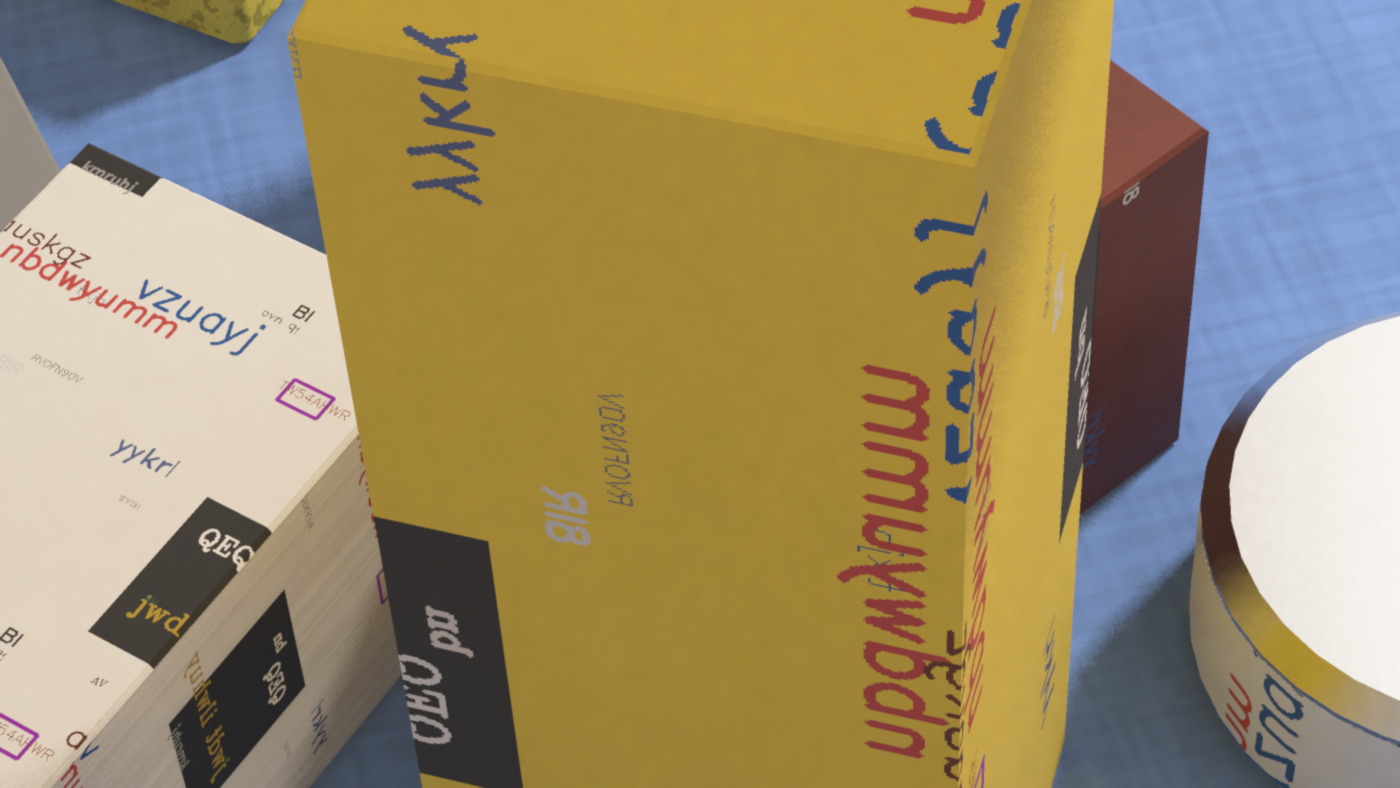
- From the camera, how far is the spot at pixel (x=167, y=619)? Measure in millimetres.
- ~504 mm.
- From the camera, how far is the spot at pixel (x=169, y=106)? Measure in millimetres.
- ~653 mm.
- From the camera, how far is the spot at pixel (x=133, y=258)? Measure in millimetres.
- ~546 mm.
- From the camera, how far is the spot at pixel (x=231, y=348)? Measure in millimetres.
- ~535 mm.
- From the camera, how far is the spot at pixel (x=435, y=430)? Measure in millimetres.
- ~417 mm.
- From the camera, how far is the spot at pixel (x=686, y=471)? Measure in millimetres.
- ~408 mm.
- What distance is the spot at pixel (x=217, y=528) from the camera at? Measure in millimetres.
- ~514 mm.
